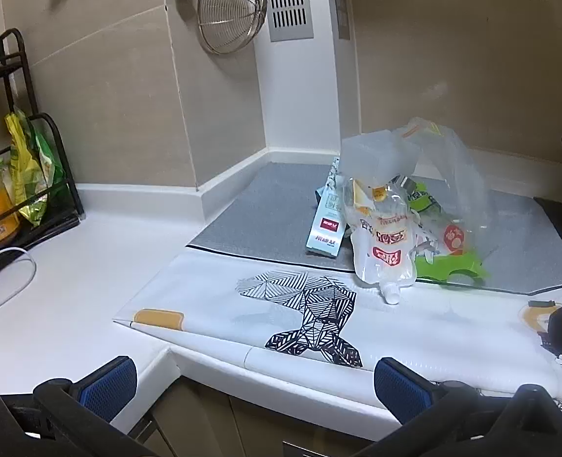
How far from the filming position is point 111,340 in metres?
0.334

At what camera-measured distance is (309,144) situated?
62.9 cm

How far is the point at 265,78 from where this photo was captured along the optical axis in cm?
60.2

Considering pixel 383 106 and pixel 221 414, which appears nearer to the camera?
pixel 221 414

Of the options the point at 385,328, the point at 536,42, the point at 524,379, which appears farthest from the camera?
the point at 536,42

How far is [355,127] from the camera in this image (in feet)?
2.137

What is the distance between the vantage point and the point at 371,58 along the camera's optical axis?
0.609m

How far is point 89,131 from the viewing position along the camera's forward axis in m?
0.559

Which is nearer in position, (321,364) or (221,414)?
(321,364)

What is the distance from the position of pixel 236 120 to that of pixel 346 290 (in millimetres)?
347

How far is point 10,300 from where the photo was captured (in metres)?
0.418

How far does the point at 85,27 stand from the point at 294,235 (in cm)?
46.5

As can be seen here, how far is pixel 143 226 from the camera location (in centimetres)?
57.4

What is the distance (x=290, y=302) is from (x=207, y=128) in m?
0.303

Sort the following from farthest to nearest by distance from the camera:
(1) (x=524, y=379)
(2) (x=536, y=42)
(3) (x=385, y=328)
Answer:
1. (2) (x=536, y=42)
2. (3) (x=385, y=328)
3. (1) (x=524, y=379)

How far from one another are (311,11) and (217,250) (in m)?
0.400

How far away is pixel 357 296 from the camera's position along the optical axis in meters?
0.349

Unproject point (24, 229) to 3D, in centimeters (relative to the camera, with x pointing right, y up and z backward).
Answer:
(-45.9, 1.3, -54.7)

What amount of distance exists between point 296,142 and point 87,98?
1.212 ft

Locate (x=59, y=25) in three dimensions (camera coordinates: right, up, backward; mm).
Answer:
(-369, 366, -478)

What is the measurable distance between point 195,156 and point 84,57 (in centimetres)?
26.5

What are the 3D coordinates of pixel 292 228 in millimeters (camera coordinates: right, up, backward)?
(15, 0, -478)

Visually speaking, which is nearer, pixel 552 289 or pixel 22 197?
pixel 552 289
